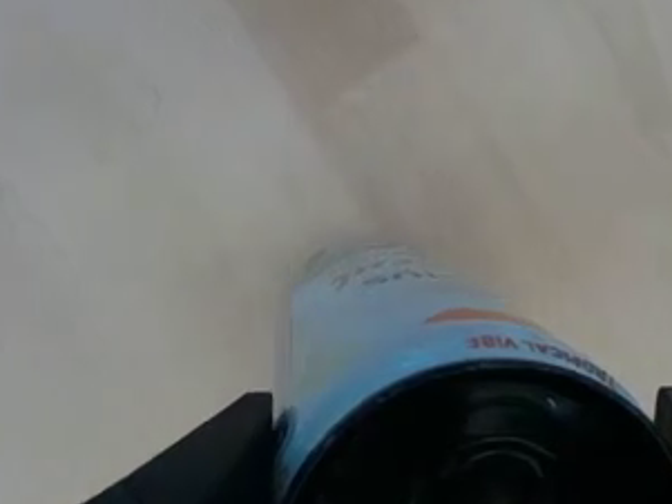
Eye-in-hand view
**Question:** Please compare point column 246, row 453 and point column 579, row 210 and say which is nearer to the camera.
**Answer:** Point column 246, row 453.

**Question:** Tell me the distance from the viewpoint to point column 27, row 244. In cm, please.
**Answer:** 24.2 cm.

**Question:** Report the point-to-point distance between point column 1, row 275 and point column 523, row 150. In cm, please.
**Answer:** 17.6 cm.

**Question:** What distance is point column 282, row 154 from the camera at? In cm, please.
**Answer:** 23.8 cm.

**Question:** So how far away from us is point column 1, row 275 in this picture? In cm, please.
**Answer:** 24.2 cm.

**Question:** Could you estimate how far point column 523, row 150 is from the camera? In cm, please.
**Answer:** 23.6 cm.

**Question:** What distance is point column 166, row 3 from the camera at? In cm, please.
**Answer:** 23.6 cm.

